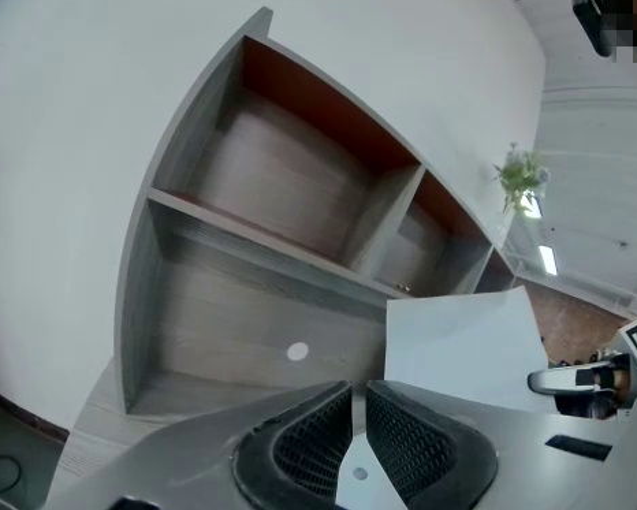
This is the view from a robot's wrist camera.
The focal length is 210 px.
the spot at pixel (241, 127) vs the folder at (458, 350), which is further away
The spot at pixel (241, 127) is more distant.

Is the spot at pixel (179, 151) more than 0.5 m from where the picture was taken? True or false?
false

